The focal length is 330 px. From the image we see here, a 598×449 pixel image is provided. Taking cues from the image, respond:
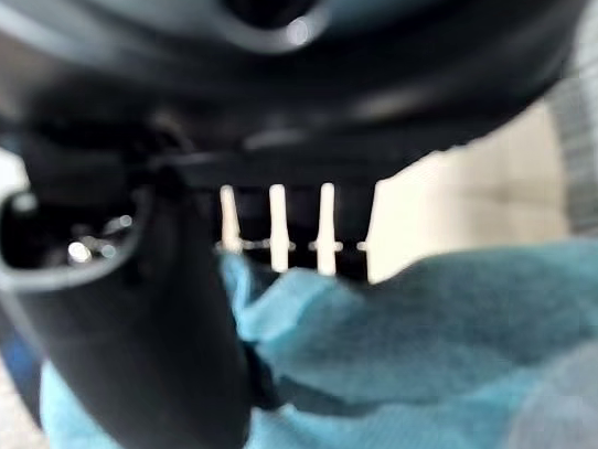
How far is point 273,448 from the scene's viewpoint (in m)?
0.101

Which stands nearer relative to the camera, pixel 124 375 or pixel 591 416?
pixel 124 375

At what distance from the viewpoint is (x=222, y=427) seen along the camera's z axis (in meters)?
0.085

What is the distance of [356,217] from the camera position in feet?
0.415

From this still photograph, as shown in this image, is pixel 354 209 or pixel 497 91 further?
pixel 354 209

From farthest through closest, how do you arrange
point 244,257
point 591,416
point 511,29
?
point 244,257, point 591,416, point 511,29

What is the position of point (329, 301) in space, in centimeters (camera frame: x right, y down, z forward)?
(1.0, 2.6, 10.8)

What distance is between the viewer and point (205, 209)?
0.087 m

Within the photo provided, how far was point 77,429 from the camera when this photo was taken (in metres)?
0.106

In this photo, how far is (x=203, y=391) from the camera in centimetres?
7.6

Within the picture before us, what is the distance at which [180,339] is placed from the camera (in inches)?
2.67

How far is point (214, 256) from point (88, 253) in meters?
0.025

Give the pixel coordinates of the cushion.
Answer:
(419, 380)

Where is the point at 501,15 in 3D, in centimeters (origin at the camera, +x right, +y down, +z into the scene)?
(2.7, -2.8, 4.7)

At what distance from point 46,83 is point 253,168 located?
36mm

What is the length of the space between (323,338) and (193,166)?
65mm

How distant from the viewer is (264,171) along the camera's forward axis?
0.072 m

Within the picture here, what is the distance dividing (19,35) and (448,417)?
127mm
